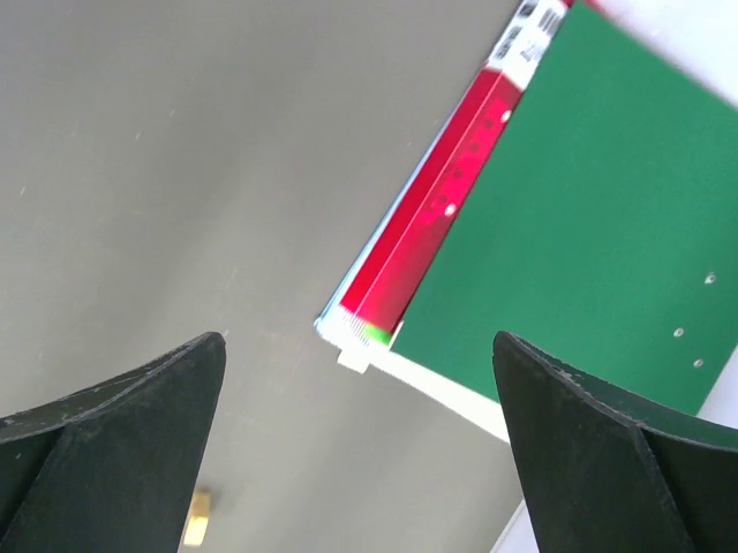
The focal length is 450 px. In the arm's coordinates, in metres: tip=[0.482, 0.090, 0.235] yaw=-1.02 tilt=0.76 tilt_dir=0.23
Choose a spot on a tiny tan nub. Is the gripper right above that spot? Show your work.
Tiny tan nub: at (198, 515)
Where the gripper would land: (280, 264)
Gap right in the picture ≈ -0.068 m
Gap up in the picture ≈ -0.191 m
Picture right, in the arm's axes = (cos(yaw), sin(yaw)) = (cos(-1.02), sin(-1.02)) = (0.523, -0.852)
Picture up, in the arm's axes = (-sin(yaw), cos(yaw)) = (0.852, 0.523)
Move = gap right × picture right + gap up × picture up = -0.068 × (0.523, -0.852) + (-0.191) × (0.852, 0.523) = (-0.198, -0.042) m
Target = tip + move = (0.482, 0.090) + (-0.198, -0.042) = (0.284, 0.048) m
Length of the move = √((-0.198)² + (-0.042)²) = 0.202 m
Lined up (within 0.02 m)? 0.202 ≥ 0.02, so no
